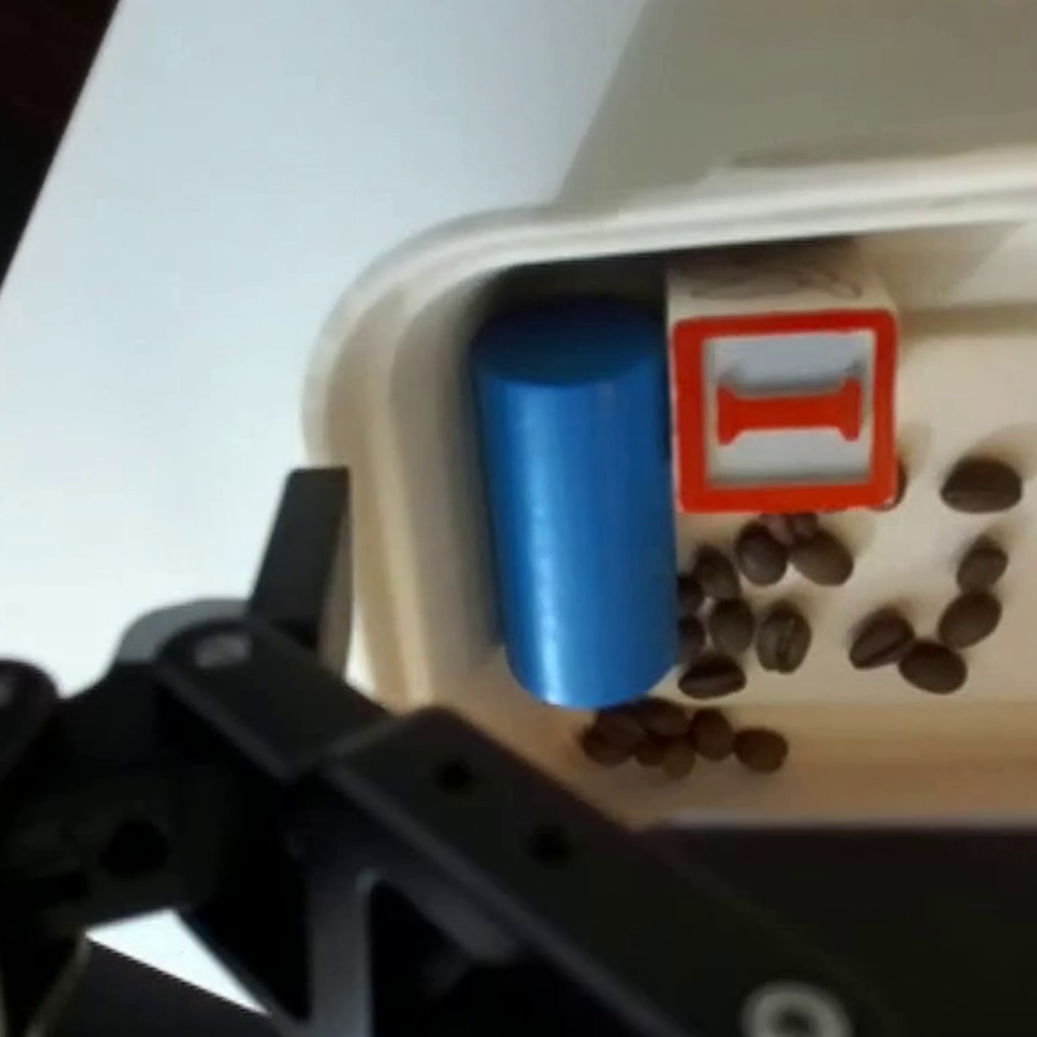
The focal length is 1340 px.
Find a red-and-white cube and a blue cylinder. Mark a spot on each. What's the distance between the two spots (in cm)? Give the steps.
Red-and-white cube: pixel (780, 307), depth ~ 17.8 cm
Blue cylinder: pixel (568, 371), depth ~ 19.0 cm
Offset in the image plane ~ 2.8 cm
Depth offset = 19.0 - 17.8 = 1.2 cm
Distance = sqrt(offset in the image plane**2 + depth offset**2) = sqrt(2.8**2 + 1.2**2) = 3.0 cm
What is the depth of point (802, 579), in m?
0.229
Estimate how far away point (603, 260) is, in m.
0.204
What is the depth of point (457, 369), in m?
0.197
